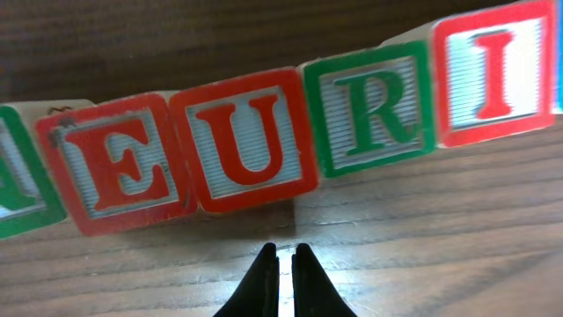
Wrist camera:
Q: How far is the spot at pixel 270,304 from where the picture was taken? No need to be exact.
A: 8 cm
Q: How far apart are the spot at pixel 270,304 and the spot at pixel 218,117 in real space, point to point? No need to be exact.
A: 5 cm
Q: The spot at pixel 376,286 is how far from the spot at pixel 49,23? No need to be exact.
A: 15 cm
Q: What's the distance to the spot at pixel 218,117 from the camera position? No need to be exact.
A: 7 cm
